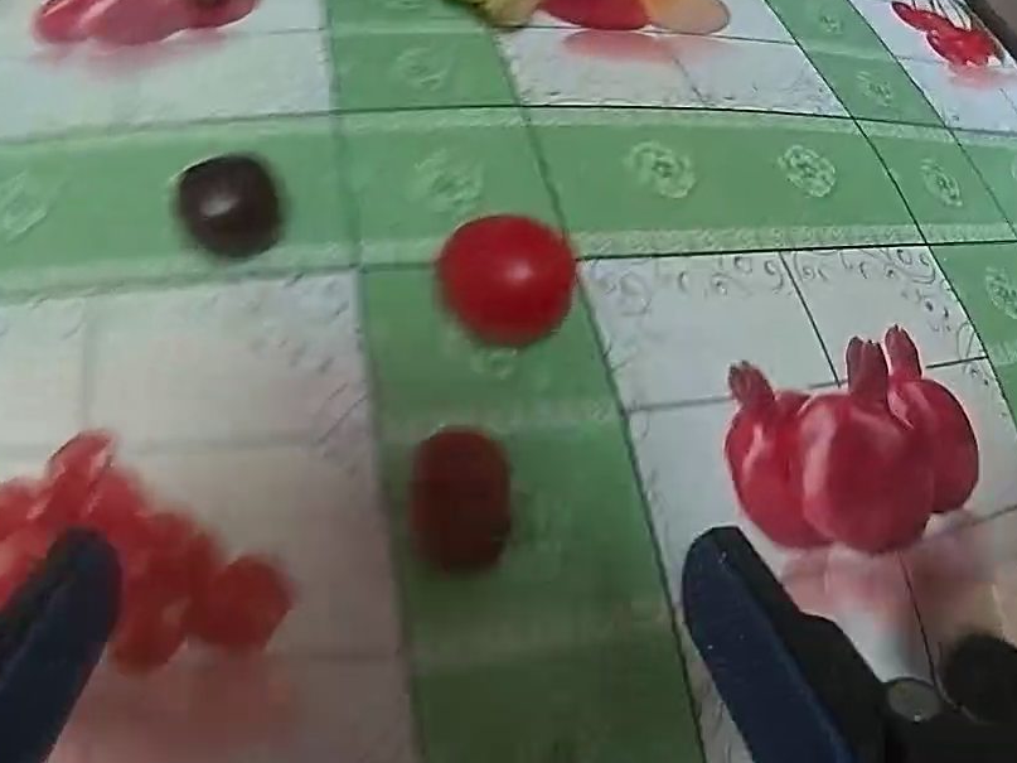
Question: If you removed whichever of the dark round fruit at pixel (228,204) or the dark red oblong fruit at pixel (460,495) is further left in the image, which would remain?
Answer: The dark red oblong fruit.

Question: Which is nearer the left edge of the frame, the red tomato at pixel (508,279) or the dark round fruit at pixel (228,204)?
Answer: The dark round fruit.

